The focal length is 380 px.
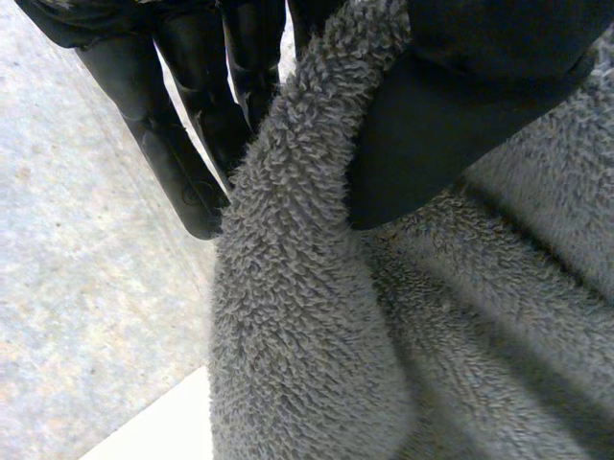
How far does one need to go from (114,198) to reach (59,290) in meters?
0.160

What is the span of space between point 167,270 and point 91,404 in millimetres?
229

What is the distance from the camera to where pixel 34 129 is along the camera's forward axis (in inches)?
21.65

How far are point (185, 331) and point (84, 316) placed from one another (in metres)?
0.155

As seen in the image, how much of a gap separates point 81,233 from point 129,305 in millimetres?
134

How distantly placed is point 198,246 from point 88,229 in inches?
6.70

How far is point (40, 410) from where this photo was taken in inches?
21.16

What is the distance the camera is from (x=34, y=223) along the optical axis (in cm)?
54.5

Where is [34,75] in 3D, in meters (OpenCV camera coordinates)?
(-0.405, -0.234, 0.552)

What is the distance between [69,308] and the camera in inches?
22.10

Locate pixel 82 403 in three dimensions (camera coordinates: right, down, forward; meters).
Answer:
(-0.340, 0.258, 0.562)

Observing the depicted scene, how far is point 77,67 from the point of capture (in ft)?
1.902

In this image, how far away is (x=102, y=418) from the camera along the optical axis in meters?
0.573

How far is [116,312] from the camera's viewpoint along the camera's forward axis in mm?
592

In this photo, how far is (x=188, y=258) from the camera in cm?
65.1

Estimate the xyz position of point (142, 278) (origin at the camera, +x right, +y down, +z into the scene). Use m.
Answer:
(-0.270, 0.074, 0.613)

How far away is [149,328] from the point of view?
0.614 m
